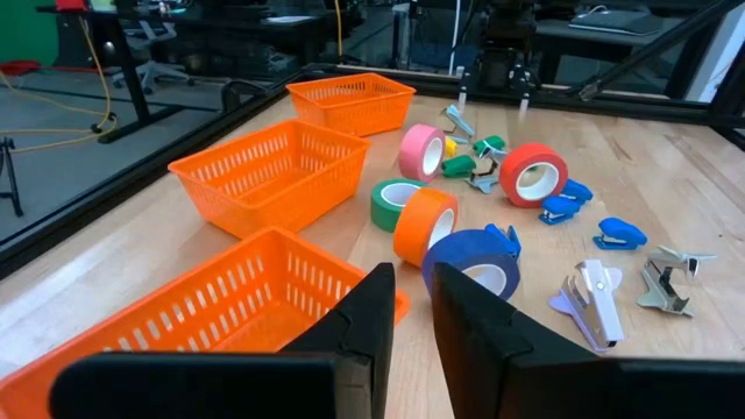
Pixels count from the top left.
Would the gripper have to move left or right to meet the big blue roll seen at (473, 258)? Answer: right
If the end effector travels 8.5 cm straight along where it's pointed, does it stop short of the pale purple stapler seen at (590, 299)? Write 1 for yes and 0 for no. Answer: 1
teleop check: sideways distance from claw to the pale purple stapler seen at (590, 299)? Give it in cm. Digits only. Positive means right. Answer: 13
Along the direction of approach, how far does the big blue roll seen at (473, 258) lie ahead of the tips? Give it in cm. Digits only. Answer: 11
which way in the cam pic up or down so the jaws face the pale purple stapler seen at (590, 299) Answer: down
